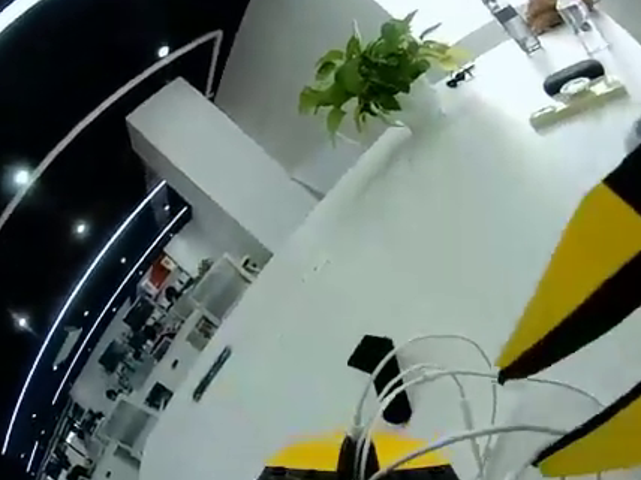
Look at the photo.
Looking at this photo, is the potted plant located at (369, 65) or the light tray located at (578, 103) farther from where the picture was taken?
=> The potted plant
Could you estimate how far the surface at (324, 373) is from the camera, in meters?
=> Roughly 0.309 meters
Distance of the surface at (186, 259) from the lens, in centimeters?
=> Roughly 510.8 centimeters
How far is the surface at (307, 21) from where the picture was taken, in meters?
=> Roughly 2.251 meters
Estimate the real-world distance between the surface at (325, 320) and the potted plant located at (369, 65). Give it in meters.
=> Roughly 0.669 meters
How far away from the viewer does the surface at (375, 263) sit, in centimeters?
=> Roughly 41.5 centimeters
